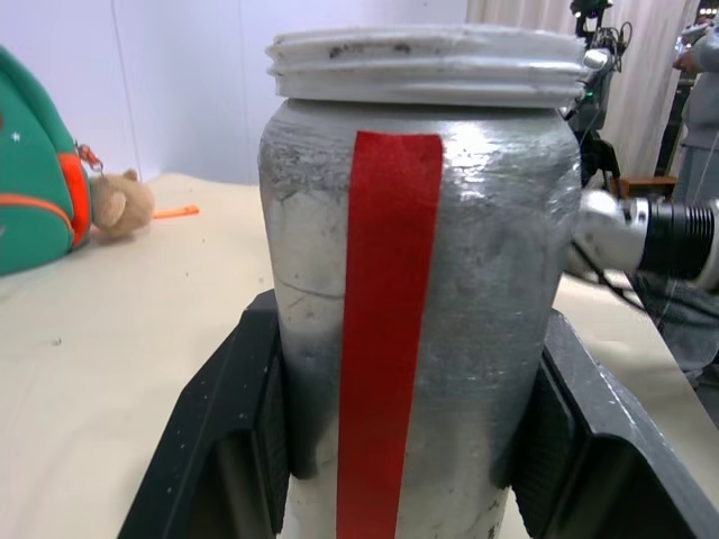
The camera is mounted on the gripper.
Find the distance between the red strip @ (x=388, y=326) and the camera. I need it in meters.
Around 0.057 meters.
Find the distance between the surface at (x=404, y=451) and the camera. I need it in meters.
Around 0.064 meters.
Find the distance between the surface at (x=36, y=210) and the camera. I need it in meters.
Around 0.417 meters.
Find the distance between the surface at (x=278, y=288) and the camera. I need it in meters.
Around 0.067 meters.
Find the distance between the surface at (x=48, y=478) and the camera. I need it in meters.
Around 0.232 meters.
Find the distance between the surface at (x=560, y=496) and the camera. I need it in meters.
Around 0.062 meters.
